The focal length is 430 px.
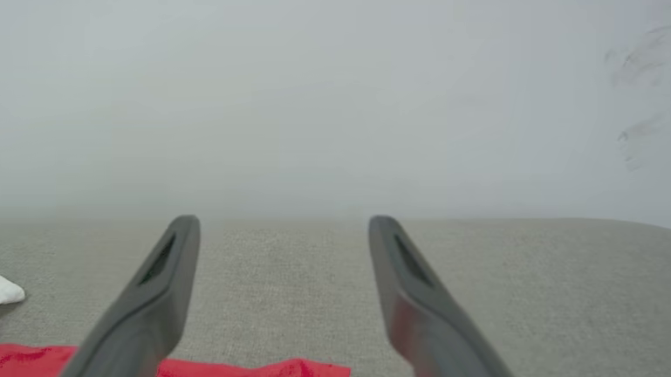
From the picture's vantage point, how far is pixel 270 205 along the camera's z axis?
2.097ft

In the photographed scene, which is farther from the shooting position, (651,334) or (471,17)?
(471,17)

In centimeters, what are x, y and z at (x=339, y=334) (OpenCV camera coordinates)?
(0.3, 10.4, 30.2)

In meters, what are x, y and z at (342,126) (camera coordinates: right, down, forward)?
(0.008, -0.084, 0.578)

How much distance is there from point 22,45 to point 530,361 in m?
0.674

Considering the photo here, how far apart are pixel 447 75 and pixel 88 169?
53.3 cm

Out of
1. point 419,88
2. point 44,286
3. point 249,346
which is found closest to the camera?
point 249,346

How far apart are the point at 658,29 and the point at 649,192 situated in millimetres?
217

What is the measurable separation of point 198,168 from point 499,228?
0.407m

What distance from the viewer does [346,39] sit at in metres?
0.525

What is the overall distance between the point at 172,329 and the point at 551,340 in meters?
0.296

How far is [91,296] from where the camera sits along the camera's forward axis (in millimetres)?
336

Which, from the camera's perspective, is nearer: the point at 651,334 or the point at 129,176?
the point at 651,334

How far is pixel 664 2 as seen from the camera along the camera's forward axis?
1.654ft

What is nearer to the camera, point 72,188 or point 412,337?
point 412,337

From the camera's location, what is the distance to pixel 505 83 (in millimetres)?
550

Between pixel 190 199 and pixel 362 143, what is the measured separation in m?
0.274

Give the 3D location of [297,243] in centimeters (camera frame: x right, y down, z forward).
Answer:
(-3.7, 5.3, 41.0)

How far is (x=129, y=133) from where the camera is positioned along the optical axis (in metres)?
0.586

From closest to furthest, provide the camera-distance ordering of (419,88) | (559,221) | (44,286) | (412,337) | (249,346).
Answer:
(412,337), (249,346), (44,286), (559,221), (419,88)

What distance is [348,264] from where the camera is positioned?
376 mm

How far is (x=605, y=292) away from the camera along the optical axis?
0.349m

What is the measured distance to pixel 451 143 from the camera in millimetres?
589
